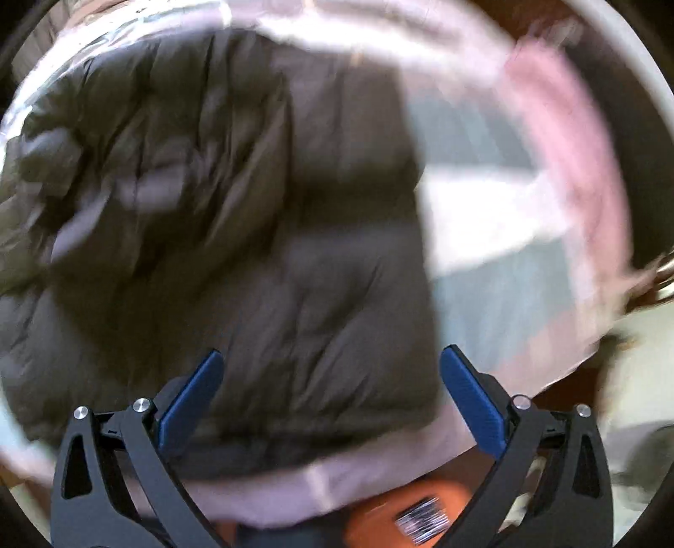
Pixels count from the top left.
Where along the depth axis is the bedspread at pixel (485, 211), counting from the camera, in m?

about 0.31 m

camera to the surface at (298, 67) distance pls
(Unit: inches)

about 9 in

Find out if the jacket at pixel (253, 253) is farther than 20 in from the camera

no

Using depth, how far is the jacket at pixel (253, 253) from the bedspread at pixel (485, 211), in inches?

about 12 in

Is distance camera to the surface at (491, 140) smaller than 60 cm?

yes

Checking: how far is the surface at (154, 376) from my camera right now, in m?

about 0.18 m

